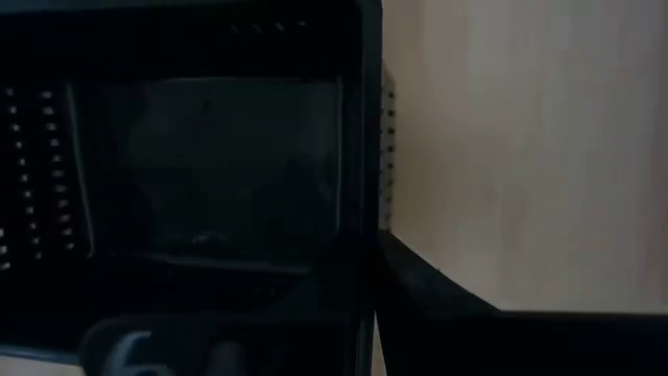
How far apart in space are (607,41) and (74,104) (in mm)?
315

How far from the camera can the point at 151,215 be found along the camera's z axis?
0.719 feet

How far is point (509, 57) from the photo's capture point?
187mm

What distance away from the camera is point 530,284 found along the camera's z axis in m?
0.19

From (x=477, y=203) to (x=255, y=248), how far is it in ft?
0.45

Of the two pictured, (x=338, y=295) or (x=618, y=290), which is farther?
(x=618, y=290)

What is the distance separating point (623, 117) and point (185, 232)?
0.26 meters

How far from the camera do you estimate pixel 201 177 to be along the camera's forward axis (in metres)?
0.21

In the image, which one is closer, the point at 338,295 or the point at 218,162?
the point at 338,295

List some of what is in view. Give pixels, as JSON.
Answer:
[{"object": "wall", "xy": [367, 157]}]

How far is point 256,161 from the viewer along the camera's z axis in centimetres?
20.2

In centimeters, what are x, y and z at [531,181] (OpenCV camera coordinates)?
(11.0, -0.5, 18.9)

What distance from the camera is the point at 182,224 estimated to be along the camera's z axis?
21.6 centimetres

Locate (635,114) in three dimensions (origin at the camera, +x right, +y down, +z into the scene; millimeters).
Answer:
(153, -39, 171)

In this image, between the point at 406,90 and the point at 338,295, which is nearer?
the point at 338,295

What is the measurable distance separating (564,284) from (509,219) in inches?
1.78

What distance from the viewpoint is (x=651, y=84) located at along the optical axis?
168mm

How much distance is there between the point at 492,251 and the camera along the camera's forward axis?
0.19 metres
